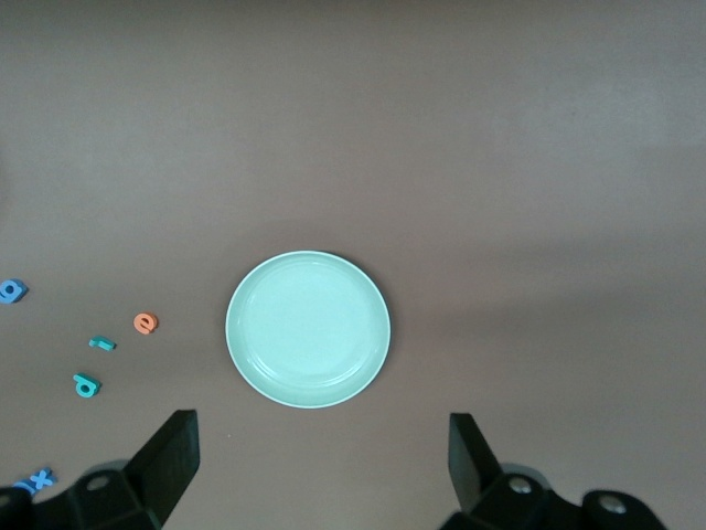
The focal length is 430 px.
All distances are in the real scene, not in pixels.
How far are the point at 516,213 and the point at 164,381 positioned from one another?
494mm

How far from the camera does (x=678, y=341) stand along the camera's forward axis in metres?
0.537

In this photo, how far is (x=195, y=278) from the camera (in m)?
0.529

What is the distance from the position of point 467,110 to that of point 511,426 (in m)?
0.404

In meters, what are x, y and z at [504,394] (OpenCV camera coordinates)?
(0.194, 0.166, 0.552)

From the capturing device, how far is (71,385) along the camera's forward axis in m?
0.558

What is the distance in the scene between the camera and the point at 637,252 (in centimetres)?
51.7

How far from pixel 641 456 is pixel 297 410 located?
1.521ft

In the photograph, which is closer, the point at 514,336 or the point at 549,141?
the point at 549,141

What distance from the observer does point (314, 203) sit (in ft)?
1.675

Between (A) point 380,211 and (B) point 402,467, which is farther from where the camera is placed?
(B) point 402,467

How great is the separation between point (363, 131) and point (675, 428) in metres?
0.558

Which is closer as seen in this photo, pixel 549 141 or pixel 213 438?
pixel 549 141

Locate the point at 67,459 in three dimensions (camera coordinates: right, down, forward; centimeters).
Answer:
(-39.4, 26.5, 57.9)

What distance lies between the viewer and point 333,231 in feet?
1.695

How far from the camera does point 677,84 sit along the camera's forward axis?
1.582 ft

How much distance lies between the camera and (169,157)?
1.649ft

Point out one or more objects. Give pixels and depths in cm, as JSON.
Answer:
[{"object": "pale green plate", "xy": [308, 329], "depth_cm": 53.5}]
